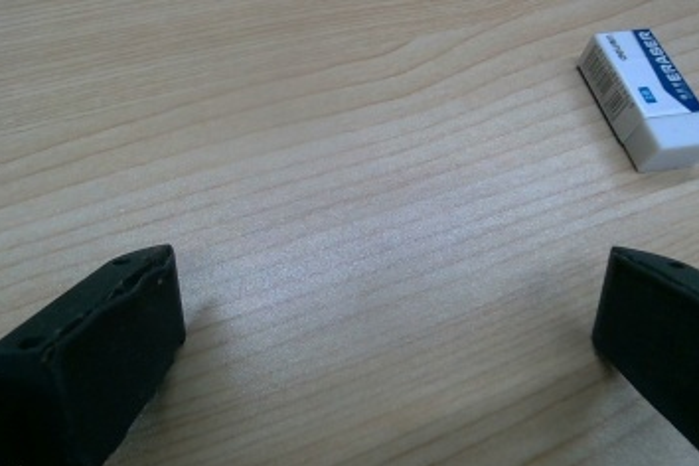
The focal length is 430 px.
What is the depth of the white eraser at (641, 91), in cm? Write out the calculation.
True size: about 4.4 cm
Opposite edges: (605, 34), (686, 164)
Size in the image = sqrt((686 - 605)^2 + (164 - 34)^2) = 153 px
Depth = focal length * true size / size in the image = 430 * 4.4 / 153 = 12.4 cm
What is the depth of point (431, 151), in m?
0.119
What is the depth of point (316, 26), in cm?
14.2
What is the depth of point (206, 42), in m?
0.139
